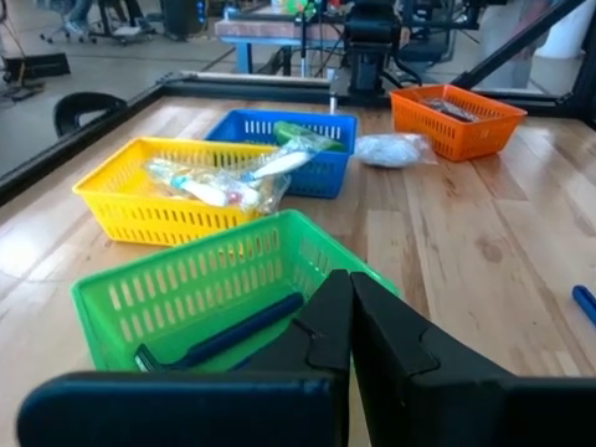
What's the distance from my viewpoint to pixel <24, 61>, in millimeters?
3514 mm.

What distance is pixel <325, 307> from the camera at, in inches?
3.2 in.

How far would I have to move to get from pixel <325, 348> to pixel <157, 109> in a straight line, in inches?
27.2 in.

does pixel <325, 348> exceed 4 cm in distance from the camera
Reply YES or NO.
YES.

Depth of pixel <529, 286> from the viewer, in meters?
0.313 m.

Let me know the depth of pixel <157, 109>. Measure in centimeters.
67.8 cm.

